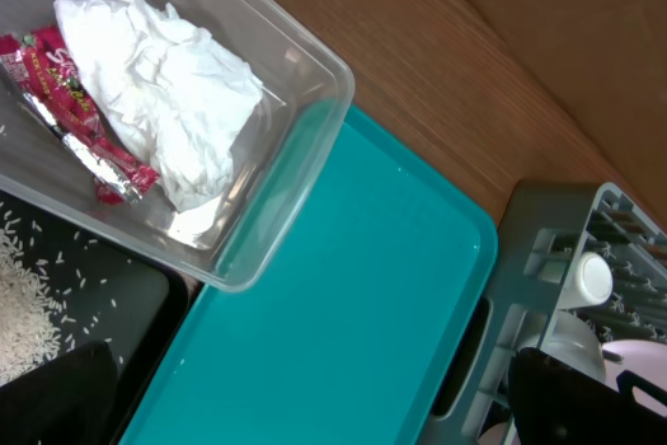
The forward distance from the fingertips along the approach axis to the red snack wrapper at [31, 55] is 0.219 metres.
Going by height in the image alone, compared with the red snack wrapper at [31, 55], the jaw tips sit lower.
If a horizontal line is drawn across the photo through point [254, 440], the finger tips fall above it.
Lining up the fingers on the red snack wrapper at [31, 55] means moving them 0.188 metres to the left and 0.049 metres up.
